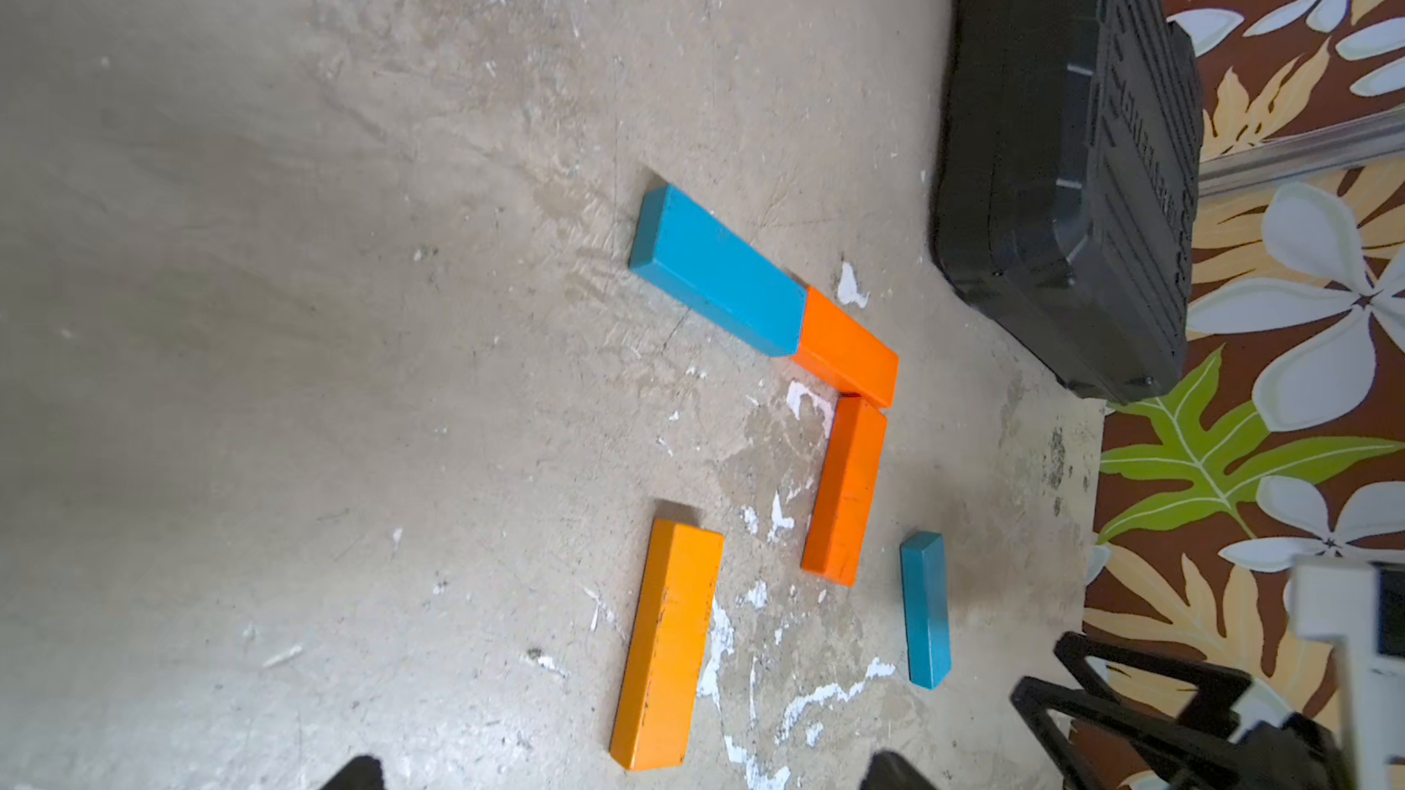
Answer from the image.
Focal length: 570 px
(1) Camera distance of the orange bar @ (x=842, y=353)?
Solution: 27.9 centimeters.
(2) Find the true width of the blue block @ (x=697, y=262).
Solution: 3.3 centimeters.
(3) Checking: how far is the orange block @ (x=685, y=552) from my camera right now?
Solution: 21.9 centimeters.
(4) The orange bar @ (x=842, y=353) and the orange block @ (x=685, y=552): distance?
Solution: 13.2 centimeters.
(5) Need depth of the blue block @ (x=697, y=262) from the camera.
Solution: 21.3 centimeters.
